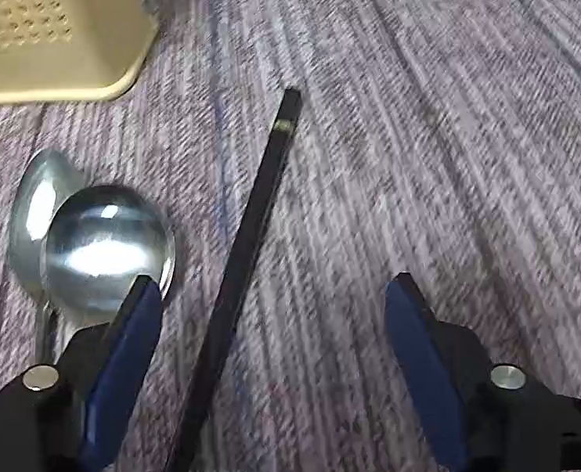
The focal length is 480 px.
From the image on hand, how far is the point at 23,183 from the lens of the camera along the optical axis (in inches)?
6.00

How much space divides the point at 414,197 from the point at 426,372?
8.2 centimetres

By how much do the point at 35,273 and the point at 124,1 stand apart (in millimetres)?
121

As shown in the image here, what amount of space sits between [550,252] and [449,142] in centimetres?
5.6

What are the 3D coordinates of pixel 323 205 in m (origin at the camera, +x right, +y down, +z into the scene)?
(0.011, -0.010, 0.160)

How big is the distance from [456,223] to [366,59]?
0.087 m

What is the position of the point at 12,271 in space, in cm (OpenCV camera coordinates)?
(-9.7, 1.6, 15.0)

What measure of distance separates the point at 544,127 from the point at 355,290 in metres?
0.102

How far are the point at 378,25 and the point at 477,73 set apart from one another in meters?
0.053

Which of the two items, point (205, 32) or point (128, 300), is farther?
point (205, 32)

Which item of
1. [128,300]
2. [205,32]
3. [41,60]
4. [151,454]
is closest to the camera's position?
[128,300]

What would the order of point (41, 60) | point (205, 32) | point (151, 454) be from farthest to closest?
point (205, 32) > point (41, 60) > point (151, 454)

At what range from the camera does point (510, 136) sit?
0.552 feet

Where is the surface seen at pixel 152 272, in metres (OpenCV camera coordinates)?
(-0.040, 0.011, 0.137)

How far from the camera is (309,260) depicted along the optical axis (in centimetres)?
15.1

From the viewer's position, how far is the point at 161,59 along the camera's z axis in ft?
0.683

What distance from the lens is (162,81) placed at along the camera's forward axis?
200 millimetres

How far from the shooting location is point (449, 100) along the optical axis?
0.180 meters

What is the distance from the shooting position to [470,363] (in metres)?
0.083

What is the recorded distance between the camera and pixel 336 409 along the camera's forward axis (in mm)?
126

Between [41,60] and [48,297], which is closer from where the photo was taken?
[48,297]

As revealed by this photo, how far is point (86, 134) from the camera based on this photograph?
0.613 ft

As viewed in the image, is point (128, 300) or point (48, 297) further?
point (48, 297)
